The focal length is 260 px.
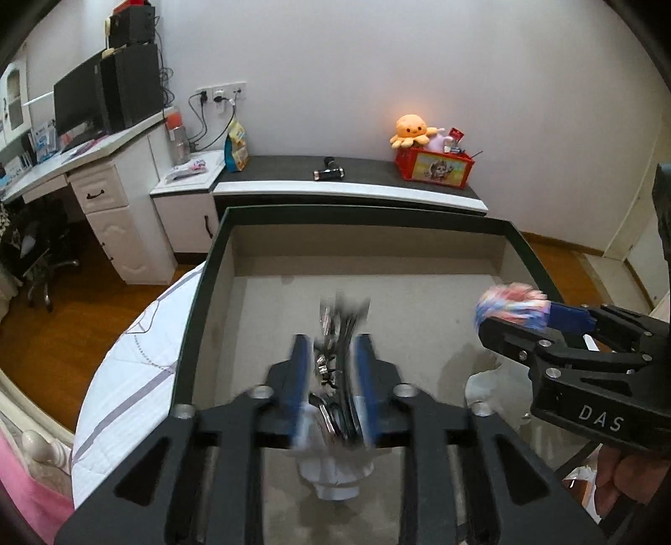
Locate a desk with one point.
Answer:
(63,159)

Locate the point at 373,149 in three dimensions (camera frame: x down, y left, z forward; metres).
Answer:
(-0.626, -0.219, 1.164)

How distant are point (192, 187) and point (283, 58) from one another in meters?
0.69

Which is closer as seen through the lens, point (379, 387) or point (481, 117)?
point (379, 387)

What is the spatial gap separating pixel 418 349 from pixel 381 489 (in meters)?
0.11

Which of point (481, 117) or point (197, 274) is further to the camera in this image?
point (481, 117)

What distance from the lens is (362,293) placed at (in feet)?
0.71

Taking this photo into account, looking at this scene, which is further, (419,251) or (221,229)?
(419,251)

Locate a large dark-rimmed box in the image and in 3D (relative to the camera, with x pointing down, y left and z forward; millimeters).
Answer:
(369,214), at (-53, -34, 215)

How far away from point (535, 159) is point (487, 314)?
67.08 inches

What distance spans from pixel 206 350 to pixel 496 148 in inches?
62.64

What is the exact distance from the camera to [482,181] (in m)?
1.27

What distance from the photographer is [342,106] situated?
3.291 feet

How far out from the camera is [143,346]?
166 mm

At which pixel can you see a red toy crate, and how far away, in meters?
(434,168), 1.010 meters

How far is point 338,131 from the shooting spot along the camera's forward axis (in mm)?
1094

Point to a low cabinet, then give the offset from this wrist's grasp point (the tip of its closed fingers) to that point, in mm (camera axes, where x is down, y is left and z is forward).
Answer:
[348,176], offset (-452, -81, 900)

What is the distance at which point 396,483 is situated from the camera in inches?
4.62

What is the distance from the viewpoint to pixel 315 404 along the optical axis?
0.11 meters

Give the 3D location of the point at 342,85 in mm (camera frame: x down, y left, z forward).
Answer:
(-850, -60, 923)

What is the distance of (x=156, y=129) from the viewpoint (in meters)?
0.80
